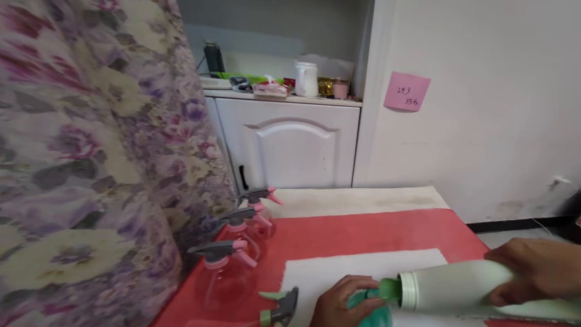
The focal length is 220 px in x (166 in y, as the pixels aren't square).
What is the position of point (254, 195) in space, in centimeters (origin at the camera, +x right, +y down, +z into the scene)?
(-7.2, 9.6, 55.8)

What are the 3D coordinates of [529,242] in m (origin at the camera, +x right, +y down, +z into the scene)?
(0.248, 0.114, 0.160)

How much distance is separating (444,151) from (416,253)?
551 mm

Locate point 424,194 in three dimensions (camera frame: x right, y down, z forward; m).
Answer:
(0.521, 0.168, 0.751)

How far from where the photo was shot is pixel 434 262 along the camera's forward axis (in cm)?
43.0

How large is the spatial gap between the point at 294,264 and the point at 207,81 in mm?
695

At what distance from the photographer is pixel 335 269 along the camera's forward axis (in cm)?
45.9

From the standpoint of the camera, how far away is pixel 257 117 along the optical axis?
2.469 ft

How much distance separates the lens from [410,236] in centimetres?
54.4

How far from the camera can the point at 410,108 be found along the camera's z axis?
0.65 metres

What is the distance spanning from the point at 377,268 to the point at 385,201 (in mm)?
355

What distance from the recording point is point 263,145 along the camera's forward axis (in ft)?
2.64

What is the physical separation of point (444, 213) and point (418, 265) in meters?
0.32

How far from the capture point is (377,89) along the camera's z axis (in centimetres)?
63.5

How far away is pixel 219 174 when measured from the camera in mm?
726

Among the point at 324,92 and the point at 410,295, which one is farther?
the point at 324,92

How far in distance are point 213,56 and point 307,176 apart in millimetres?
631

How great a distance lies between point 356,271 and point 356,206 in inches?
11.90

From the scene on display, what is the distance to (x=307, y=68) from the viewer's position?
2.289 feet
